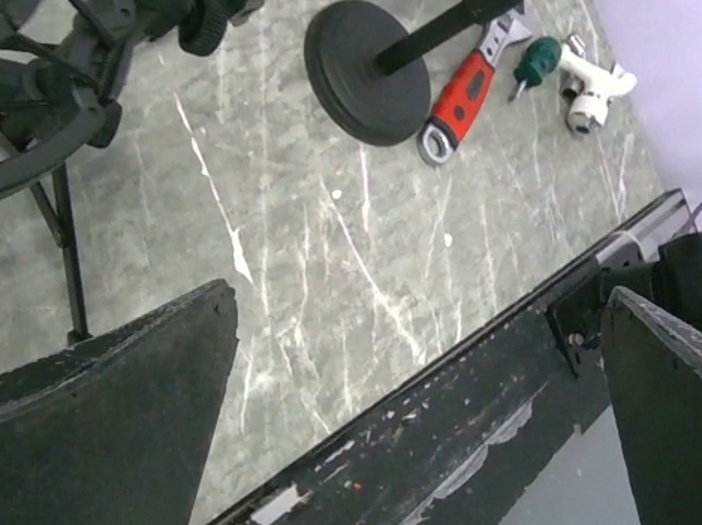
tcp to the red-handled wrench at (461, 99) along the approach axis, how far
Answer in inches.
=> 13.1
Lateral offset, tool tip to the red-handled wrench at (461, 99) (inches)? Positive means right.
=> 0.7
